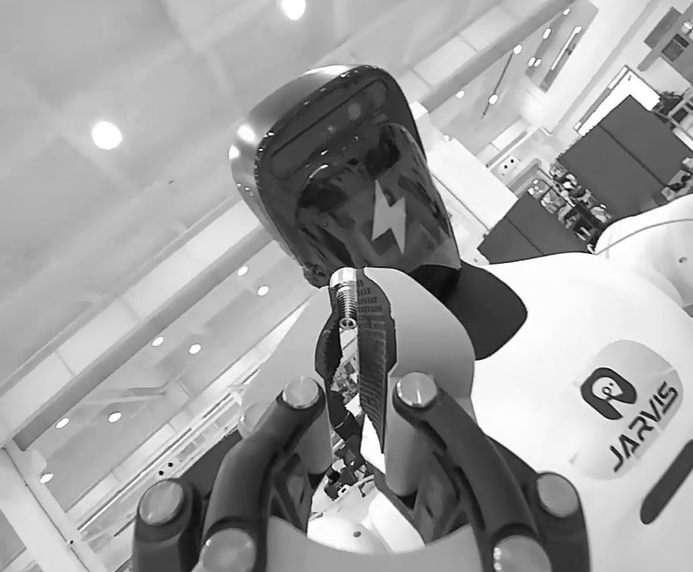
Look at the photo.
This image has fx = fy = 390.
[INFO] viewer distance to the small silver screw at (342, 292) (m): 0.13
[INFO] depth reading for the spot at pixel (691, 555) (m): 0.22
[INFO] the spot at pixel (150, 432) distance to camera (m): 5.58
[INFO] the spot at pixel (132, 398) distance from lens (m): 5.30
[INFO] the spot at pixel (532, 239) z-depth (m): 3.67
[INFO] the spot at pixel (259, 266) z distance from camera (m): 5.10
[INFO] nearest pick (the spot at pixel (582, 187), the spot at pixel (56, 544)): spot at pixel (582, 187)
